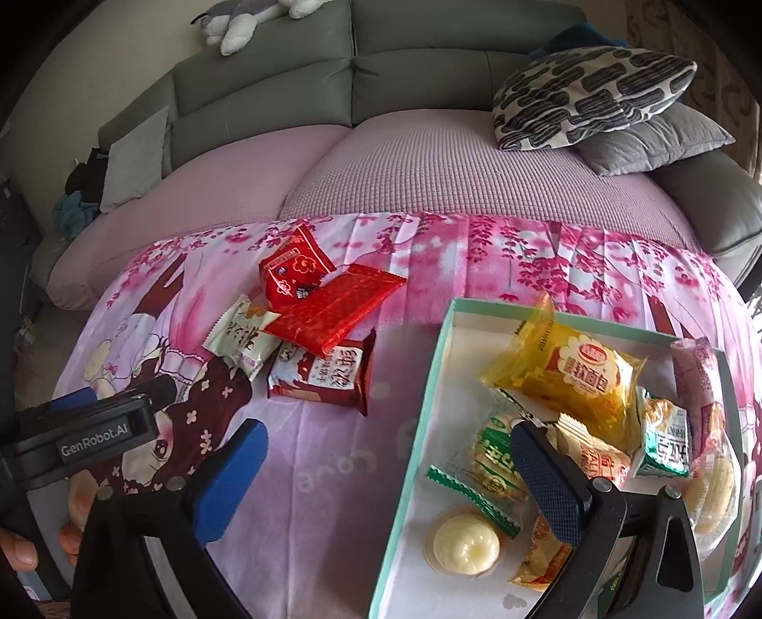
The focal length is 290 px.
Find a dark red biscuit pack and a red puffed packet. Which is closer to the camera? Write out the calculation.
Dark red biscuit pack: pixel (324, 374), depth: about 18.6 cm
Red puffed packet: pixel (293, 271), depth: about 22.7 cm
Compare the depths: 18.6 < 22.7
Closer: dark red biscuit pack
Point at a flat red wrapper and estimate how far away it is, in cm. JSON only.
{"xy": [333, 307], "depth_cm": 21.5}
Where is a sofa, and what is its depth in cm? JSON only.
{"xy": [405, 161], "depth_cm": 38.5}
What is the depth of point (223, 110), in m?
0.654
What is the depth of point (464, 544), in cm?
10.8
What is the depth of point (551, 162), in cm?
34.1
